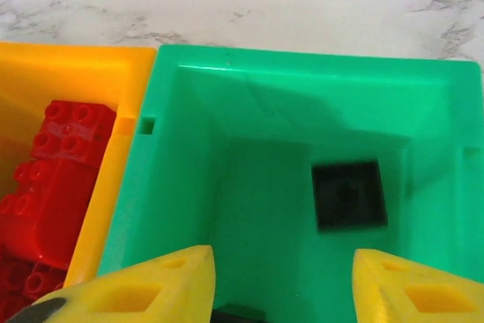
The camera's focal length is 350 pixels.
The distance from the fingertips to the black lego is 83 mm.
